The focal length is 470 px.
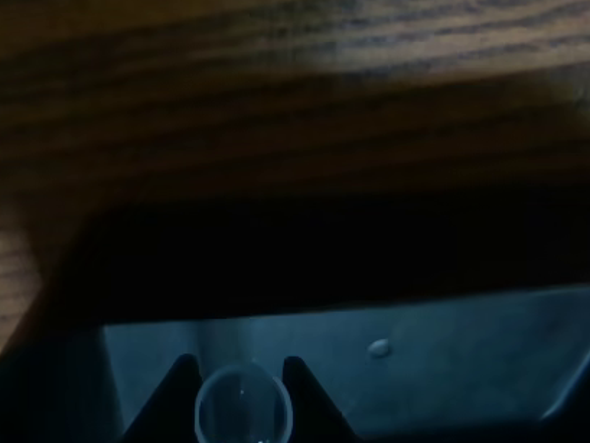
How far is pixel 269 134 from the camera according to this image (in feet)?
0.33

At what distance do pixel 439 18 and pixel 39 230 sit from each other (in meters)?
0.10

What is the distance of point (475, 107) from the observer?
0.11 metres

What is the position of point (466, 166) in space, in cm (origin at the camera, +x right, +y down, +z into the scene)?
(4.1, -1.3, 11.8)

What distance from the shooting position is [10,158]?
0.297 feet

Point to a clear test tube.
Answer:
(243, 419)

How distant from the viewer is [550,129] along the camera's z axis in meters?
0.12

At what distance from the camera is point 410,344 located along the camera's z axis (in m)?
0.15

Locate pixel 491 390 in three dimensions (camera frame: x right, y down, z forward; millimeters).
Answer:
(68, 60, 176)

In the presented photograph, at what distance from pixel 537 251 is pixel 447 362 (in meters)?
0.08

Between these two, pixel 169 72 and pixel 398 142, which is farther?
pixel 398 142

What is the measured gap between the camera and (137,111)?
3.61 inches

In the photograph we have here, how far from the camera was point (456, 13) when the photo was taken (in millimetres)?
97

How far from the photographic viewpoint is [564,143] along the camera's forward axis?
12.2cm

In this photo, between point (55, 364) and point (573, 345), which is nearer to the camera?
point (55, 364)

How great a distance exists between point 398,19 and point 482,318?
0.322 ft

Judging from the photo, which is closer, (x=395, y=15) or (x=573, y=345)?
(x=395, y=15)

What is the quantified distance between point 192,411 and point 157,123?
0.06 m
